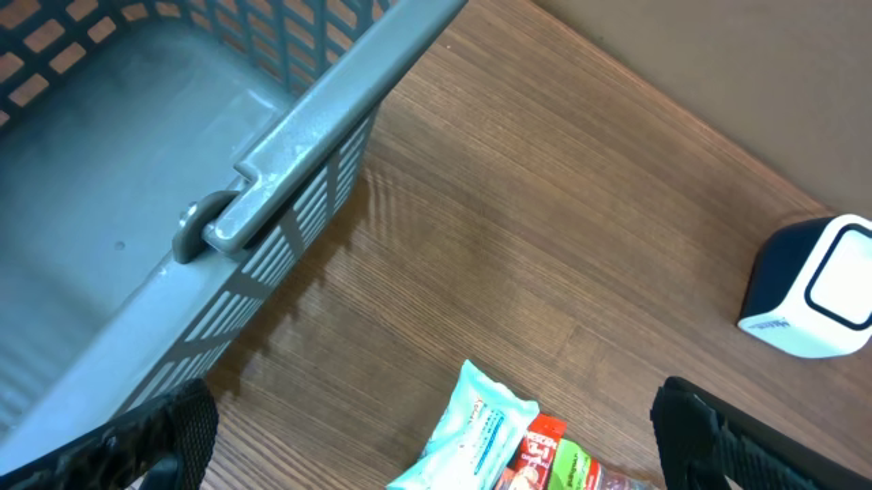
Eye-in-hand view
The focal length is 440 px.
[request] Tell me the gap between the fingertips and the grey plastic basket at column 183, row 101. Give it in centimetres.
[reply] 38.5
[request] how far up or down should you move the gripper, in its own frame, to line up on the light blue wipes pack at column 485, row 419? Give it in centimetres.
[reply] 21.7 down
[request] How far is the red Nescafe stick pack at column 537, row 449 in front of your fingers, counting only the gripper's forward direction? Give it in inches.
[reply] 7.5
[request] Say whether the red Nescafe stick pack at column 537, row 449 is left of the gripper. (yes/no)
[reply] No
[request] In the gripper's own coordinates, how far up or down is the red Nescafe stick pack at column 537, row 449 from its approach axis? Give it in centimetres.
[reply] 25.0 down
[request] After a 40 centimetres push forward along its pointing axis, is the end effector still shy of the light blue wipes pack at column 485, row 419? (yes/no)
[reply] No
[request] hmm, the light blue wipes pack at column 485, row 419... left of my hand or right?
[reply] right
